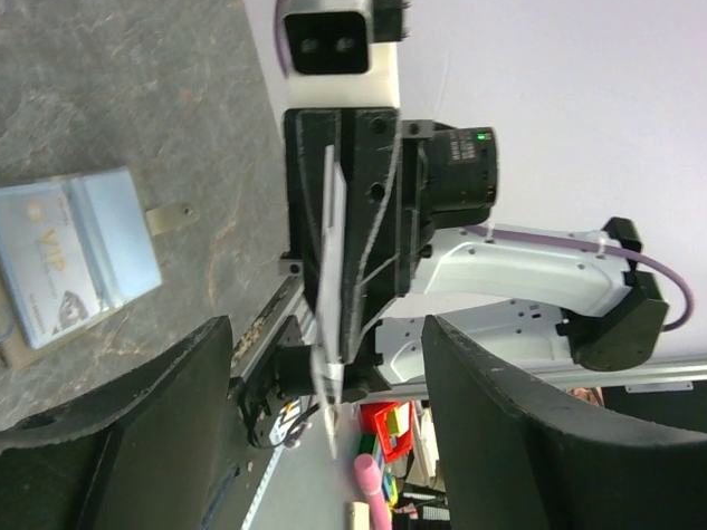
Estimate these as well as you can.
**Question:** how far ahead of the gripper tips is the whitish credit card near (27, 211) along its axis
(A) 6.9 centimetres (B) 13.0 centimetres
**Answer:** (B) 13.0 centimetres

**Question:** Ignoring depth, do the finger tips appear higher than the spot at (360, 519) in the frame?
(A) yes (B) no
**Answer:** (A) yes

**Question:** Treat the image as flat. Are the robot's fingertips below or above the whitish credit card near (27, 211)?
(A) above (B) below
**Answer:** (B) below

